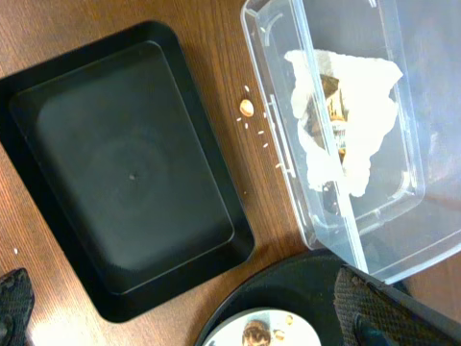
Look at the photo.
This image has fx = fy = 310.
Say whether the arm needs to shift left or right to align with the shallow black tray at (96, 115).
Left
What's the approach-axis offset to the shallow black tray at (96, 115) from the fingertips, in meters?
0.252 m
